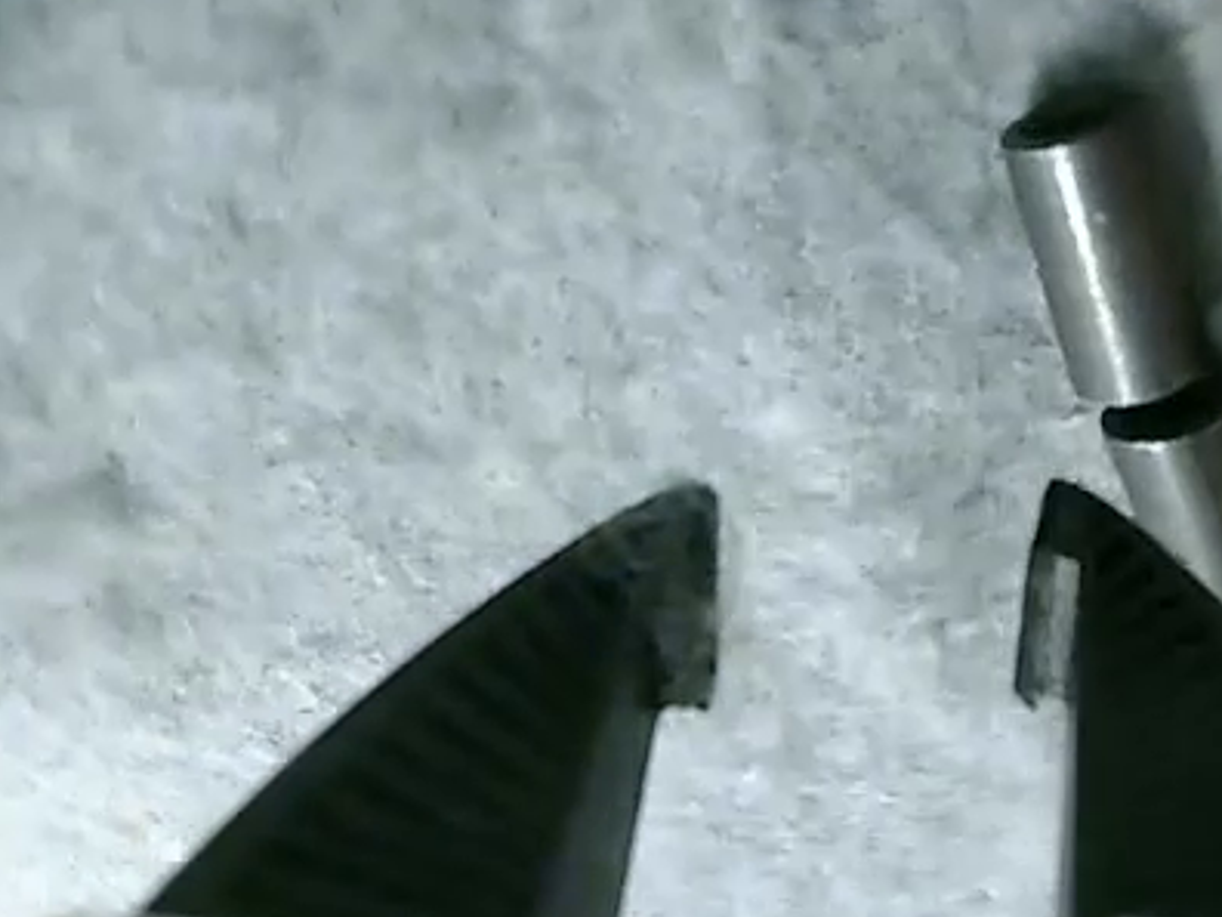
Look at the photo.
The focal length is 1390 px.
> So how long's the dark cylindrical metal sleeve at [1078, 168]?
I make the dark cylindrical metal sleeve at [1078, 168] about 3.8 cm.
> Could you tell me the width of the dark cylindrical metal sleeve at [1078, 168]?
I'd put it at 1.6 cm.
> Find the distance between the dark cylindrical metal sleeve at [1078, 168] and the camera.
It's roughly 16.6 cm from the lens.
